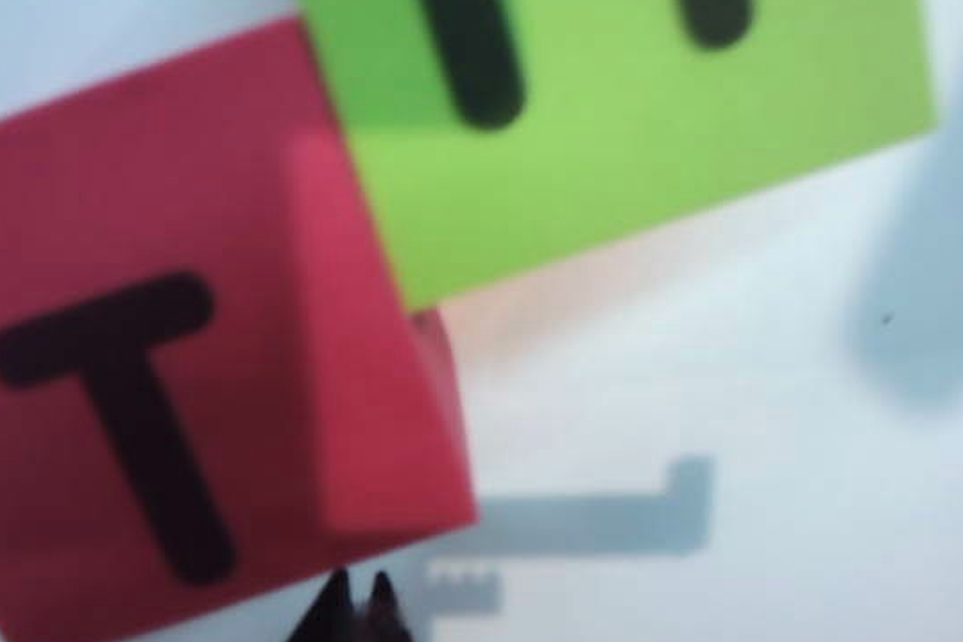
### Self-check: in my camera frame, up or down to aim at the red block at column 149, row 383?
Up

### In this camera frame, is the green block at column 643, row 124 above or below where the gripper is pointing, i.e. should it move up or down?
Up

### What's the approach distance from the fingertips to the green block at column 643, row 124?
Approx. 7 mm

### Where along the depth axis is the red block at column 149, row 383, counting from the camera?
Approx. 78 mm

